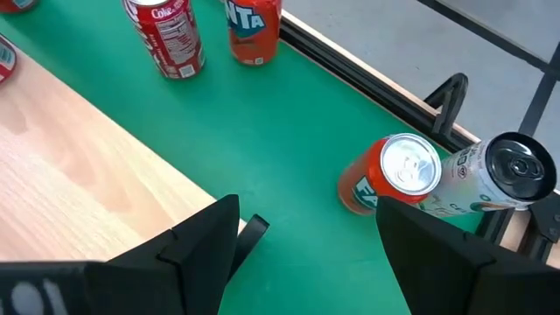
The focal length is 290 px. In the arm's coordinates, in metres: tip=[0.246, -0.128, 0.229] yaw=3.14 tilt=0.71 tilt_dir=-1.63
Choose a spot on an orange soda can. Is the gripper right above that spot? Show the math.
Orange soda can: at (389, 176)
Spot straight below the gripper: (284, 245)
Offset right in the picture ≈ 0.083 m
Offset up in the picture ≈ 0.049 m
Picture right, in the arm's axes = (cos(yaw), sin(yaw)) = (cos(3.14), sin(3.14)) = (-1.000, 0.002)
Picture up, in the arm's axes = (-sin(yaw), cos(yaw)) = (-0.002, -1.000)
Move = offset right × picture right + offset up × picture up = 0.083 × (-1.000, 0.002) + 0.049 × (-0.002, -1.000) = (-0.083, -0.049) m
Goal = tip + move = (0.246, -0.128) + (-0.083, -0.049) = (0.163, -0.177) m
Length of the move = √((-0.083)² + (-0.049)²) = 0.096 m
Lined up (within 0.02 m)? 0.096 ≥ 0.02, so no
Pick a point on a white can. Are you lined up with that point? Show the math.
White can: at (499, 178)
Spot straight below the gripper: (284, 245)
Offset right in the picture ≈ 0.154 m
Offset up in the picture ≈ 0.038 m
Picture right, in the arm's axes = (cos(yaw), sin(yaw)) = (cos(3.14), sin(3.14)) = (-1.000, 0.002)
Picture up, in the arm's axes = (-sin(yaw), cos(yaw)) = (-0.002, -1.000)
Move = offset right × picture right + offset up × picture up = 0.154 × (-1.000, 0.002) + 0.038 × (-0.002, -1.000) = (-0.154, -0.038) m
Goal = tip + move = (0.246, -0.128) + (-0.154, -0.038) = (0.092, -0.166) m
Length of the move = √((-0.154)² + (-0.038)²) = 0.159 m
Lined up (within 0.02 m)? 0.159 ≥ 0.02, so no
